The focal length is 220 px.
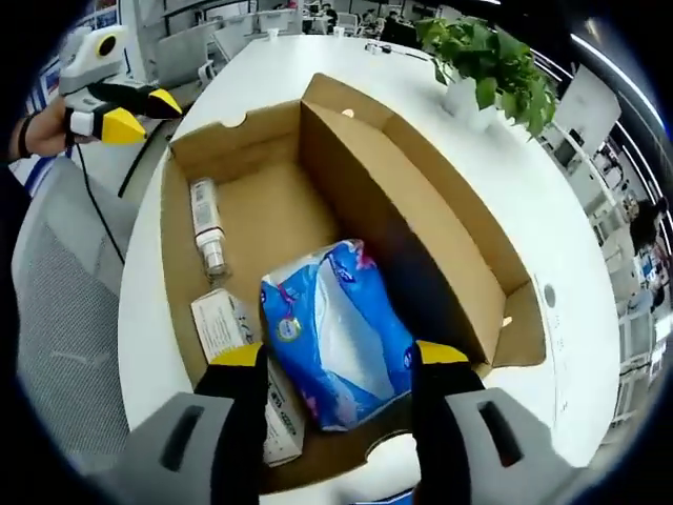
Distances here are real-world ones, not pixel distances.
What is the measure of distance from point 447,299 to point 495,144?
51.7cm

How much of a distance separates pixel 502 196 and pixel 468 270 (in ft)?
0.866

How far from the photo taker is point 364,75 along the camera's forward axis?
1.593 feet

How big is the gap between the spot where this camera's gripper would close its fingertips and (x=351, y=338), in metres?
0.004

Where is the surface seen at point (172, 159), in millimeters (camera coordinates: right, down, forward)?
(-164, -89, 163)

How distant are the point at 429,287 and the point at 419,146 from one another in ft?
0.700

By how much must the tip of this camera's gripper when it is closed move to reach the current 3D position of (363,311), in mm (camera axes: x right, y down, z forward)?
(6, -14, 13)

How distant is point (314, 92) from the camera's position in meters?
0.201

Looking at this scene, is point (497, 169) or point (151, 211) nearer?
point (151, 211)

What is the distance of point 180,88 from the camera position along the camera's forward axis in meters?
1.065

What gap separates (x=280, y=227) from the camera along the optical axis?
0.225 meters

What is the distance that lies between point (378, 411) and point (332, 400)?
0.031m

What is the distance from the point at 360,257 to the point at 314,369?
90mm

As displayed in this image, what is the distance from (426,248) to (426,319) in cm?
5.3

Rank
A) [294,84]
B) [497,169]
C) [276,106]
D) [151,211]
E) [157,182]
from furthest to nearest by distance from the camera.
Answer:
[294,84] → [497,169] → [157,182] → [151,211] → [276,106]

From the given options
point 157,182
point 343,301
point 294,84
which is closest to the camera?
point 343,301

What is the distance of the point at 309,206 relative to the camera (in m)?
0.240

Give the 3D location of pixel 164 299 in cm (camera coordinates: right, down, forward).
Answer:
(-18.0, 5.3, 17.5)

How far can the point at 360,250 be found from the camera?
0.580 ft

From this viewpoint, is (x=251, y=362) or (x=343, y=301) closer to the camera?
(x=251, y=362)

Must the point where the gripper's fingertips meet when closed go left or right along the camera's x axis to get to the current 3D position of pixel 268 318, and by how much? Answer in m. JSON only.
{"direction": "left", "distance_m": 0.060}

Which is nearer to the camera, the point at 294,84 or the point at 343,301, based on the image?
the point at 343,301

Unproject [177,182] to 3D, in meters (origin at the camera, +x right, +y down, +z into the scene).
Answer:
(-0.156, -0.064, 0.167)

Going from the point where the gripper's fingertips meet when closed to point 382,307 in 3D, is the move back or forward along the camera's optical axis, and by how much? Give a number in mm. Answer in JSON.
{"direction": "forward", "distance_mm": 22}

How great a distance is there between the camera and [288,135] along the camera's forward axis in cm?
23.0

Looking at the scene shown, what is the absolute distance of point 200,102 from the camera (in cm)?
36.1

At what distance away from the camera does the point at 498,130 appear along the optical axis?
458 mm
